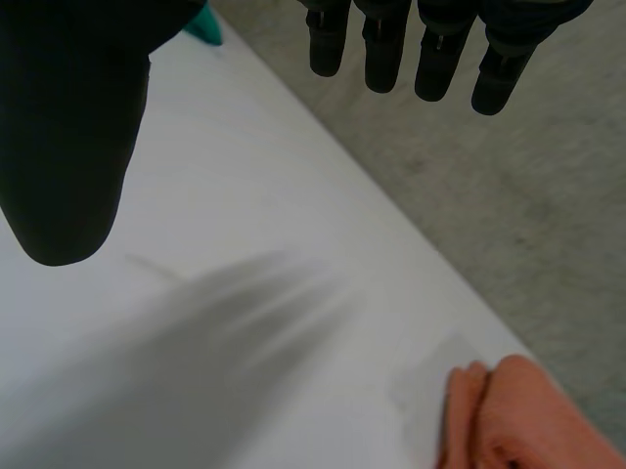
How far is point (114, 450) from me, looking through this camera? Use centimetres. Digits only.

16.7

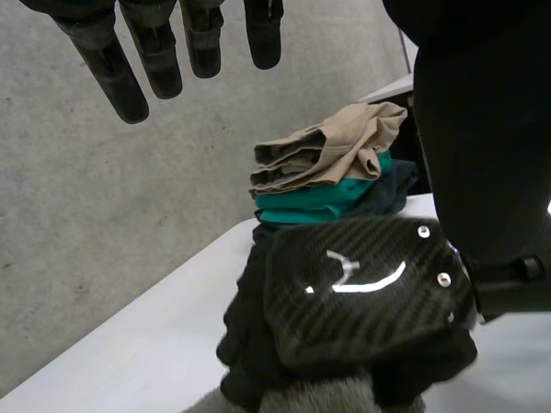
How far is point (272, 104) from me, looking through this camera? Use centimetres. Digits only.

115.1

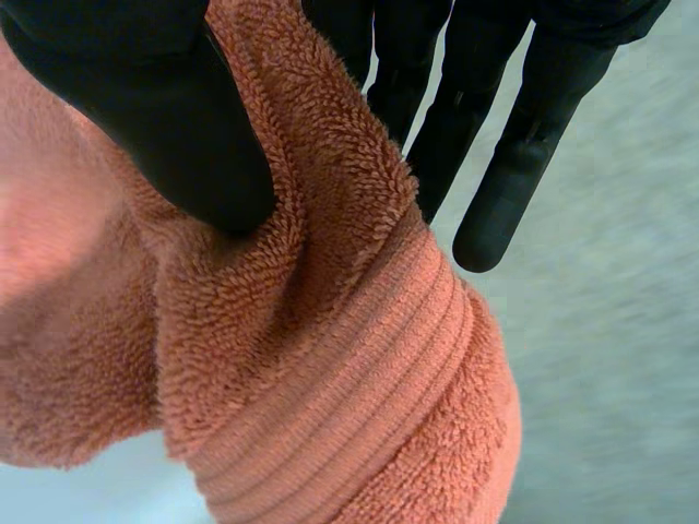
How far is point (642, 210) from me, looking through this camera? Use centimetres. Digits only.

54.1

